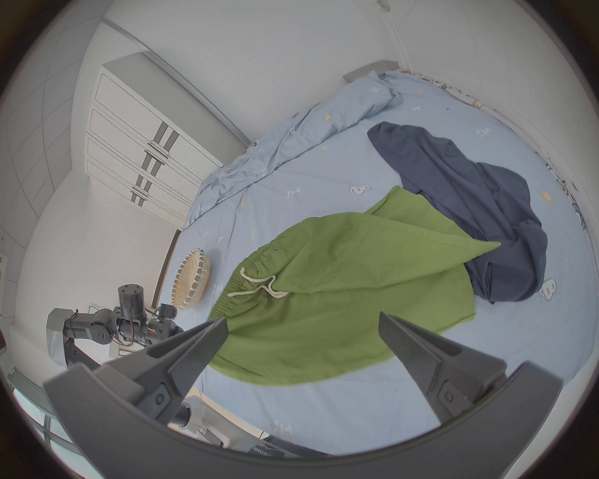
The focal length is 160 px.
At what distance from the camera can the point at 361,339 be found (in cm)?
23.5

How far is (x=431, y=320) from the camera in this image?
0.171 m

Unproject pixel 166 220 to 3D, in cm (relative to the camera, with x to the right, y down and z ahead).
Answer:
(-192.3, -27.9, 192.3)

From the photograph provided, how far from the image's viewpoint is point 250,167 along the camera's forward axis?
745 mm

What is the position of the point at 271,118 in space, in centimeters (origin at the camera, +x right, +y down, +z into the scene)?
(-26.6, -118.8, 134.2)

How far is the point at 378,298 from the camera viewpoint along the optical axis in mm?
251

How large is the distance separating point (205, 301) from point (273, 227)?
39.0 centimetres

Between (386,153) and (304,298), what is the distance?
420 millimetres

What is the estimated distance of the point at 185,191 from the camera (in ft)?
4.931

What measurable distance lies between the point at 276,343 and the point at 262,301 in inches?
3.60

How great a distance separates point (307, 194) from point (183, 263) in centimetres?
65.3

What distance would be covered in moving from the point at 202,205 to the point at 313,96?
1.324m

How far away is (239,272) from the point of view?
13.39 inches

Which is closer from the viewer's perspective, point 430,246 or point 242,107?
point 430,246

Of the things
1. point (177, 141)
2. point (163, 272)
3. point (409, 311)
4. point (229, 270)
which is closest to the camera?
point (409, 311)

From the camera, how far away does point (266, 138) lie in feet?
2.566

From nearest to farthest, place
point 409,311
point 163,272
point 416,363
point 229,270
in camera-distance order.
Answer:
point 416,363, point 409,311, point 229,270, point 163,272

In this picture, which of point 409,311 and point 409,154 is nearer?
point 409,311

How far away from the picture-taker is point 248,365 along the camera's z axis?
0.263 metres

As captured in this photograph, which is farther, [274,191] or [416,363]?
[274,191]

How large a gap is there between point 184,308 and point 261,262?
0.417 metres

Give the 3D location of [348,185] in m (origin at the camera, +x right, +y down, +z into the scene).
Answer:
(0.131, -0.144, 0.407)

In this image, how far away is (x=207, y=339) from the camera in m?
0.066
